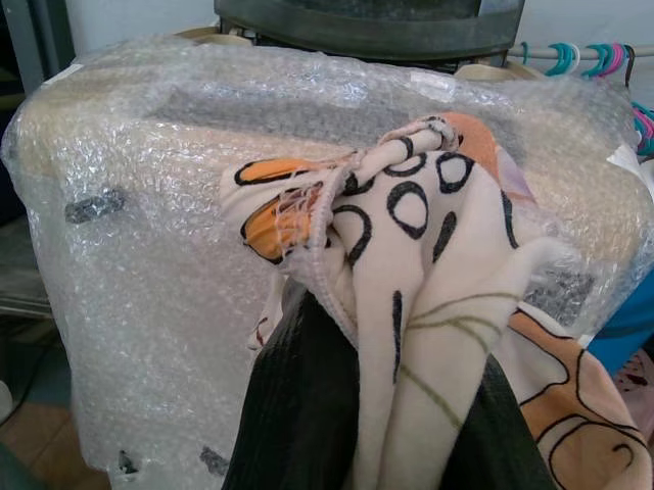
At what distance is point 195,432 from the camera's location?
1.230ft

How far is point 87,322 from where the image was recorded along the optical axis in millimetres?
366

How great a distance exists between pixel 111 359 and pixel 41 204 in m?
0.146

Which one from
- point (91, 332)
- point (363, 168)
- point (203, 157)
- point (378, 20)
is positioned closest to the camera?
point (363, 168)

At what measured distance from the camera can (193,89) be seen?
32.4cm

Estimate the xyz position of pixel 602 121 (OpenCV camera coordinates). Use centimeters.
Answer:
(22.0, -9.5, 32.9)

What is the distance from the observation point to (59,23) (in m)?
0.807

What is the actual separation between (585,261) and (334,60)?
251 mm

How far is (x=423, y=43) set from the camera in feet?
1.890

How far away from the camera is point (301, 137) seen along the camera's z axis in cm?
29.9

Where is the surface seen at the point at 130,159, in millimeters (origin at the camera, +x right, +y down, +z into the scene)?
(-147, -61, 313)

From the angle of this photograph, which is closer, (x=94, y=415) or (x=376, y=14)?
(x=94, y=415)

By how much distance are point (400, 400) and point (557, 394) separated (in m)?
0.079

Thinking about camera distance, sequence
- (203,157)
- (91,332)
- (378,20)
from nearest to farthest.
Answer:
(203,157) → (91,332) → (378,20)

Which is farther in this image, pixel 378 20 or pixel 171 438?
pixel 378 20

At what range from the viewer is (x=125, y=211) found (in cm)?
32.4

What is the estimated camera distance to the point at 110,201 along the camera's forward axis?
0.325m

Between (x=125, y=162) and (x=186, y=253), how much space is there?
8.2 centimetres

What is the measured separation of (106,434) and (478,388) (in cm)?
46.6

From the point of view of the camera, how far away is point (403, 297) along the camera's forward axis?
59mm

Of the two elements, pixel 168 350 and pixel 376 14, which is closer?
pixel 168 350

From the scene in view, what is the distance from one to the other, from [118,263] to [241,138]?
0.148 metres

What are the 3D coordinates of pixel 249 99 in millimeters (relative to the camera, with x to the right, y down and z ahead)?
(-58, -109, 320)
